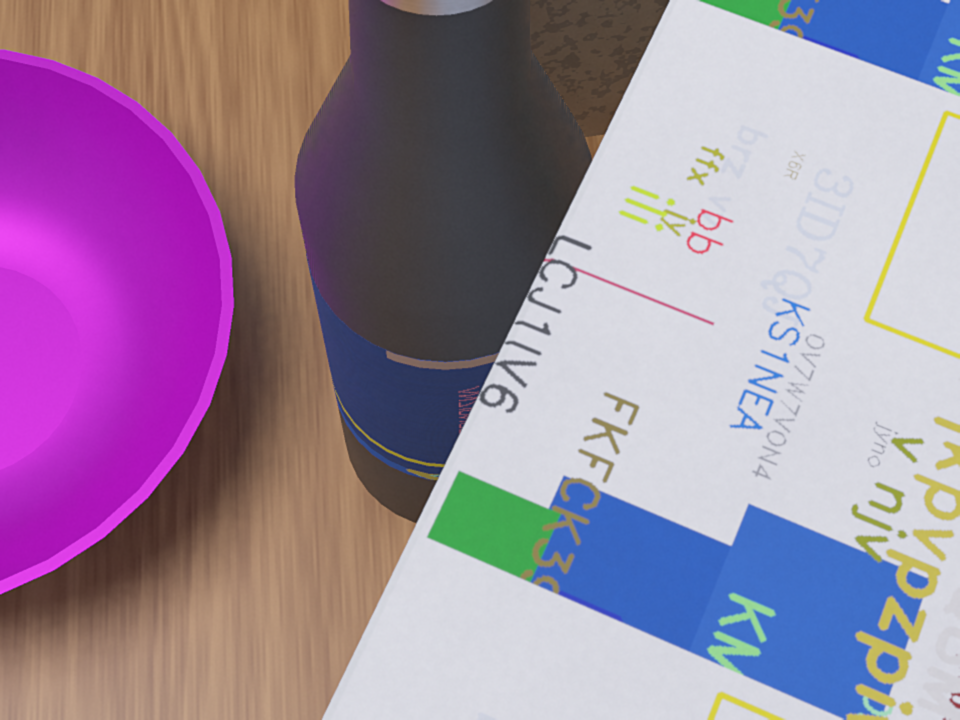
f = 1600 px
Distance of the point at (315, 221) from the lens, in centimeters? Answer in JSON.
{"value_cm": 30.9}
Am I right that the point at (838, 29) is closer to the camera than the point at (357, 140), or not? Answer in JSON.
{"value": true}
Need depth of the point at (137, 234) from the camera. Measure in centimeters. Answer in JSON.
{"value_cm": 45.1}
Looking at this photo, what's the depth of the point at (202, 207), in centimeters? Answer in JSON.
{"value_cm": 42.6}
